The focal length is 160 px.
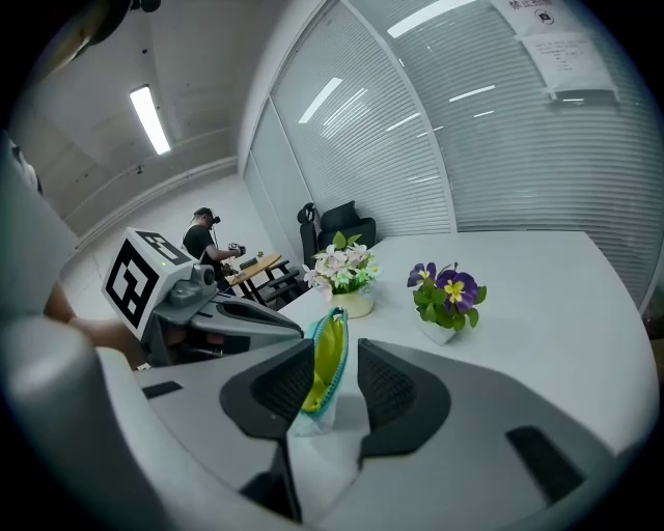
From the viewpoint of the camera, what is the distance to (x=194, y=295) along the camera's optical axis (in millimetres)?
114

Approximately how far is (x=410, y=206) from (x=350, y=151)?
0.503 meters

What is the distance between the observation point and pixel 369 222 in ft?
3.043

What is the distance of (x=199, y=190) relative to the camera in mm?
2464

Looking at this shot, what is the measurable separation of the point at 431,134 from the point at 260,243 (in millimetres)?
3311

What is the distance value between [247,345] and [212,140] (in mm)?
3837

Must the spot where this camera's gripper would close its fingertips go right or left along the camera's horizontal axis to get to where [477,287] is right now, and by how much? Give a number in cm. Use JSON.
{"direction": "right", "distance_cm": 20.2}

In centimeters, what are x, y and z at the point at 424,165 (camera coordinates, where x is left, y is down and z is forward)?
(-41.5, -45.2, 60.2)

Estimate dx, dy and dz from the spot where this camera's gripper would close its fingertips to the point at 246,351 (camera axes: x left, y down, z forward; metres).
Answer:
(0.069, 0.023, 0.008)

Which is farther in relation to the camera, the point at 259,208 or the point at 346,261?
the point at 259,208

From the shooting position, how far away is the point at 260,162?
6.002 feet

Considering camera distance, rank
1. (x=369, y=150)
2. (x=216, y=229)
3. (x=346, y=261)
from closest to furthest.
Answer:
(x=346, y=261)
(x=369, y=150)
(x=216, y=229)

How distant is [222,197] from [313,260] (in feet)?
9.477

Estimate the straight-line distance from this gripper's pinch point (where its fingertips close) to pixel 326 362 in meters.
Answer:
0.046

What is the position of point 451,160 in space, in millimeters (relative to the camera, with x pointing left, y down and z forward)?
(-499, -439, 509)

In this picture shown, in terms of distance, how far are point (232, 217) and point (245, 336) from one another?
3.543 metres

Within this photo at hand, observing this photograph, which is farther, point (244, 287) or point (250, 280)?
point (250, 280)

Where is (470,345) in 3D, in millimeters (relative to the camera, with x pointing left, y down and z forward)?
(-235, 145, 204)

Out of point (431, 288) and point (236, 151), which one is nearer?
point (431, 288)

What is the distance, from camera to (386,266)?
62.0 centimetres

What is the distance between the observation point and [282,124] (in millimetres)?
1150

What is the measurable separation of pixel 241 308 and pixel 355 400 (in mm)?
230

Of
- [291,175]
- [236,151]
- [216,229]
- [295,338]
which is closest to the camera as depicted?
[295,338]

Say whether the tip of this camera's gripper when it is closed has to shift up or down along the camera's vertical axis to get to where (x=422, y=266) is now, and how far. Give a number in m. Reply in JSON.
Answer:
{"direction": "up", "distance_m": 0.048}

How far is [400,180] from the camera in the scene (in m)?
0.729

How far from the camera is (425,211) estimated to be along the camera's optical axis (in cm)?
70.9

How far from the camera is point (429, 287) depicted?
0.208 meters
